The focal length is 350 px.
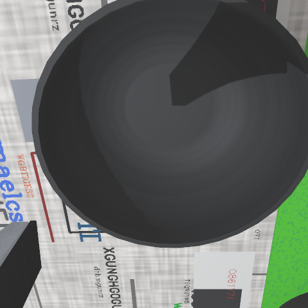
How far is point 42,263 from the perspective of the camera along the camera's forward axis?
26.2 centimetres

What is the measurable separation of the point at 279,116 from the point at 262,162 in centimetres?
2.6

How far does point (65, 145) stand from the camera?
180 millimetres

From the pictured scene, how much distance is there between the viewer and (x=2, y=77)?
0.624 feet

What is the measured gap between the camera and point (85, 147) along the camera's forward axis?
0.191 meters

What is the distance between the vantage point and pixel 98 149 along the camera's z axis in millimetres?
197

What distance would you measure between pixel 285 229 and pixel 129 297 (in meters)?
0.133

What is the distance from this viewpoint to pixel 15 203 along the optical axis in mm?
234

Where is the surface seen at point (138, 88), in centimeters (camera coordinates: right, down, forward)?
(-0.8, -3.6, 18.9)

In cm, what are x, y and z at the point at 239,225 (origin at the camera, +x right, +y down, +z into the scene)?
(4.5, 3.7, 18.3)

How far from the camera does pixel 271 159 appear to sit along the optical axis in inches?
7.22

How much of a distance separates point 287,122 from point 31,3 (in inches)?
5.54

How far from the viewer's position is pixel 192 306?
28.3 centimetres

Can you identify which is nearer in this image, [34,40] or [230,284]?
[34,40]

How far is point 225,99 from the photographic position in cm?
19.1

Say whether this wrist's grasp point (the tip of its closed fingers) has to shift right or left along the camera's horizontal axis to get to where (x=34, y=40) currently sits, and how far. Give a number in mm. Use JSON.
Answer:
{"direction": "left", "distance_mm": 71}

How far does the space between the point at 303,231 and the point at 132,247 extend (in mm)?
120

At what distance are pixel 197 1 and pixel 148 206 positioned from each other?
0.113 m

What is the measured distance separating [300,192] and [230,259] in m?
0.071

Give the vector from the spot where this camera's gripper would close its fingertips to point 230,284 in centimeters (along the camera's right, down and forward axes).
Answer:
(5.1, 7.2, 16.1)

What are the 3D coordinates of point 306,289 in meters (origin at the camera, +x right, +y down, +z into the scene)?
(0.117, 0.104, 0.273)
